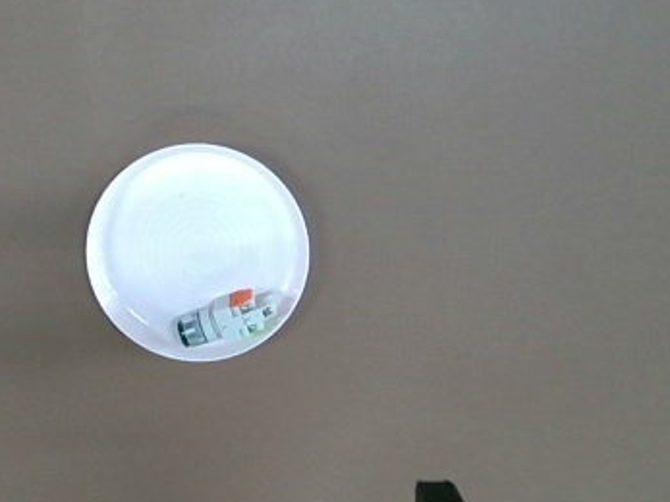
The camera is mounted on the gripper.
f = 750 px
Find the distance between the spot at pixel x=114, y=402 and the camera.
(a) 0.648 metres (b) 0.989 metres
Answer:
a
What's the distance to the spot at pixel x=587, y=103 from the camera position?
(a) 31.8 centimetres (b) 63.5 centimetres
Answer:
b
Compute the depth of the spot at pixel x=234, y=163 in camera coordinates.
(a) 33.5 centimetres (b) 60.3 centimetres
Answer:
b
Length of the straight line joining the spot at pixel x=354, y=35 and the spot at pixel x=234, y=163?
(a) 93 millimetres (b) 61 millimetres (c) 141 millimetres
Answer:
c
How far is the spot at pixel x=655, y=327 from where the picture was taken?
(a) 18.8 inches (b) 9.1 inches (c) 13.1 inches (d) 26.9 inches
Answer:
d
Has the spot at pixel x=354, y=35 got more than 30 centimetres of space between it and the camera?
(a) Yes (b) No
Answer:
a
